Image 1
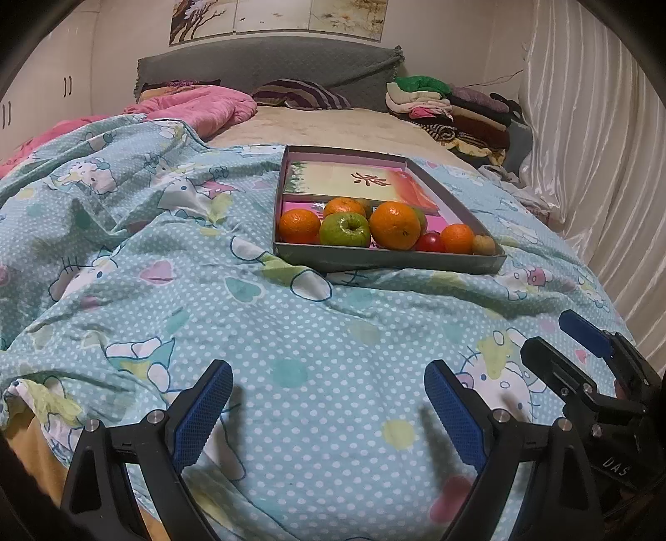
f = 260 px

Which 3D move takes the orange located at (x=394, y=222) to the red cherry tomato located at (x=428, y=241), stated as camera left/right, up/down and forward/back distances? 42mm to the right, then 6mm down, then 38mm forward
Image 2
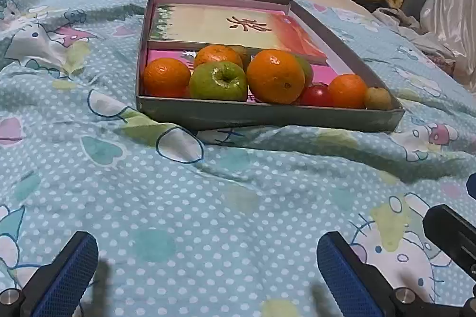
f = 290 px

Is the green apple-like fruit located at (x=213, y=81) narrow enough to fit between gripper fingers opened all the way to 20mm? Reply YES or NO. NO
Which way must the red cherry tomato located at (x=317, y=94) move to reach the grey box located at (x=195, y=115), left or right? left
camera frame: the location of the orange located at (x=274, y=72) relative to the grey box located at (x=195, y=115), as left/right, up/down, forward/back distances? 51mm to the right, then 27mm up, then 9mm back
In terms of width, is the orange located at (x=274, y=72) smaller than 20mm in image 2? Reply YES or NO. NO
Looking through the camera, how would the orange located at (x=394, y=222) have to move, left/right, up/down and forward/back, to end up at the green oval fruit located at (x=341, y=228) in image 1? 39mm to the left, then 4mm down, then 6mm forward
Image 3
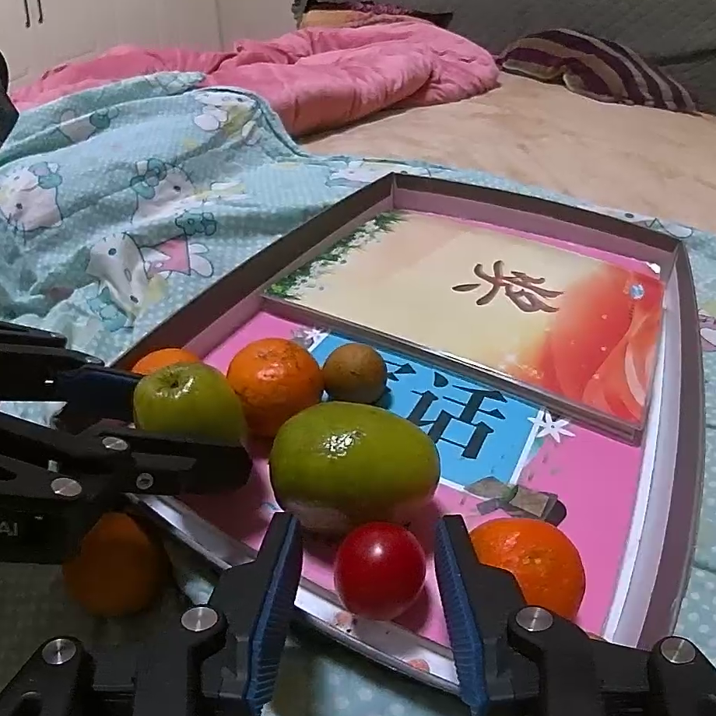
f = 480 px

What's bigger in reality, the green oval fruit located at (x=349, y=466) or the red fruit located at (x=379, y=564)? the green oval fruit
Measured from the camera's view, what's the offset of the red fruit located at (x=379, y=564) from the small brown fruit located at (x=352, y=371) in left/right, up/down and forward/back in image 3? 10mm to the right, then 56mm down, then 66mm back
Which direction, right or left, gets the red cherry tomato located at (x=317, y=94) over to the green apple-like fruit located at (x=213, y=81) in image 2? left
